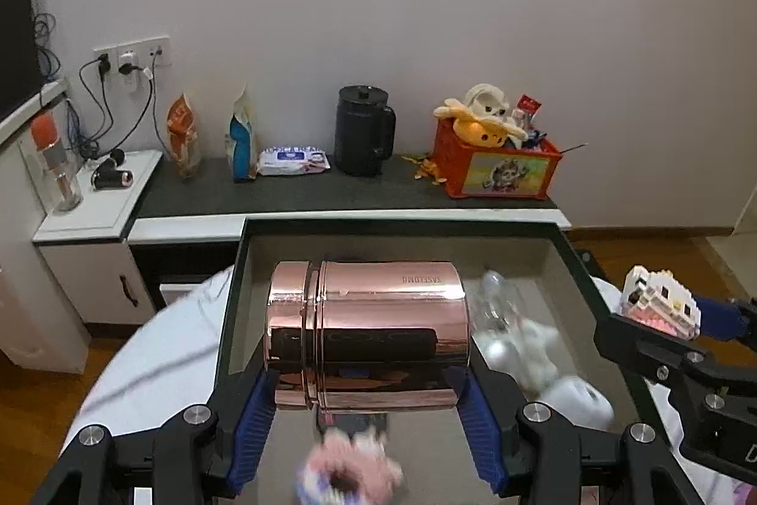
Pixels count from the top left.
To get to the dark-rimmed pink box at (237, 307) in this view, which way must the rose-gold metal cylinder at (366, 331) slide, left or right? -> Left.
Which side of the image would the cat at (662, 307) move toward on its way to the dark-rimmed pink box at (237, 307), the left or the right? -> Left.
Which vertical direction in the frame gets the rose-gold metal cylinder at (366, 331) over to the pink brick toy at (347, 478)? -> Down.
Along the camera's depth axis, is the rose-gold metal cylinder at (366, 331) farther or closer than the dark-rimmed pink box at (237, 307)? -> Closer.
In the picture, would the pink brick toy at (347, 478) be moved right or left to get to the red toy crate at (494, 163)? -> Right.
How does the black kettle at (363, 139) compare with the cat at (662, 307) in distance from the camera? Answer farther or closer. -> Farther.
